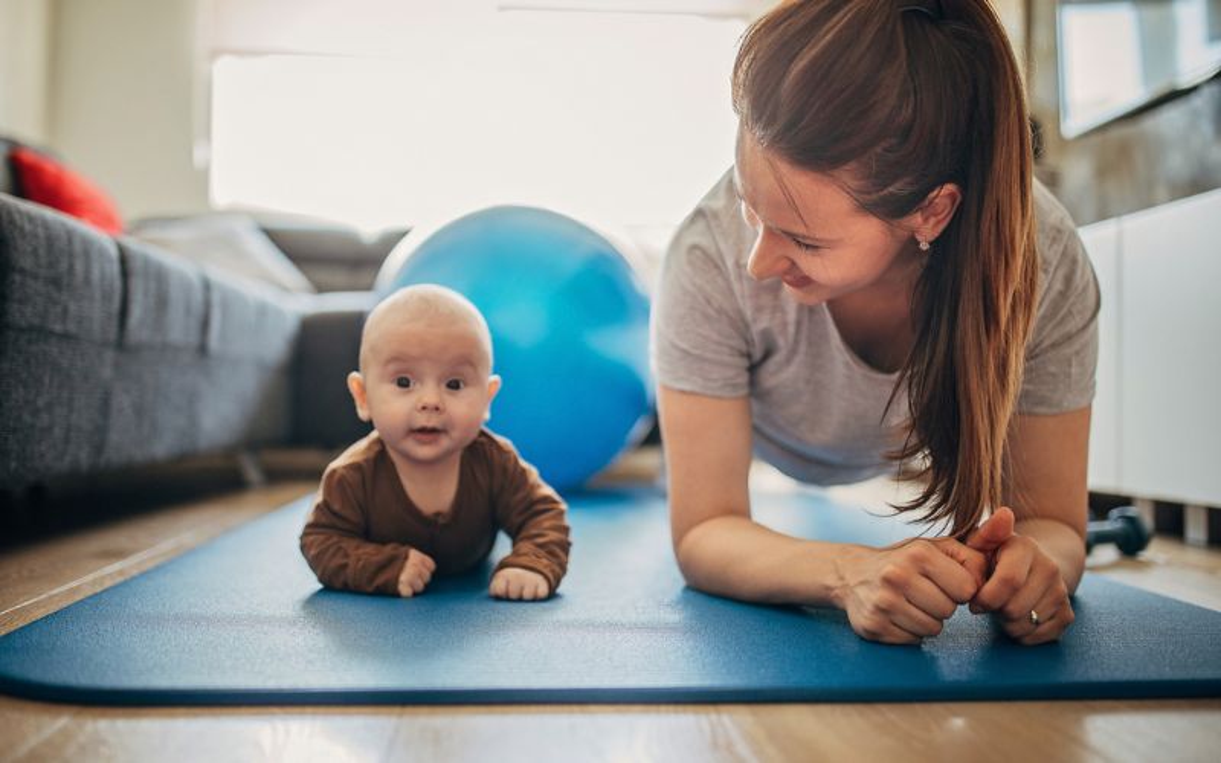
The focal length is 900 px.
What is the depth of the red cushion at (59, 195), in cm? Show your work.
Opposite edges: (10, 165), (119, 211)
Real size ≈ 27.3 cm
Apparent size = √((119 - 10)² + (211 - 165)²) = 118 px
Distance = focal length · real size / apparent size = 900 · 27.3 / 118 = 208.2 cm
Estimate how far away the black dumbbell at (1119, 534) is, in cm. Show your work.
Opposite edges: (1086, 534), (1152, 534)
Real size ≈ 10.5 cm
Apparent size = 1152 - 1086 = 66 px
Distance = focal length · real size / apparent size = 900 · 10.5 / 66 = 143.2 cm
